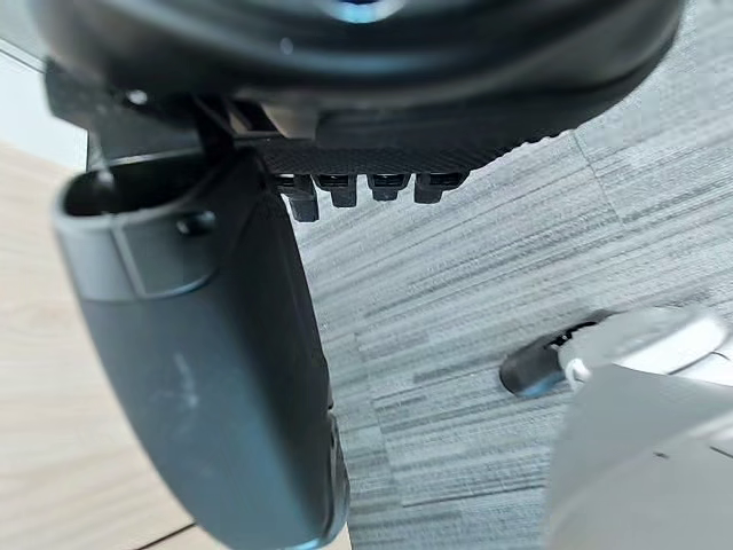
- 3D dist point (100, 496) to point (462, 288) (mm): 542
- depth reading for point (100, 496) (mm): 327
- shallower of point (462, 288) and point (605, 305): point (605, 305)
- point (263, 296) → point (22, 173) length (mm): 502
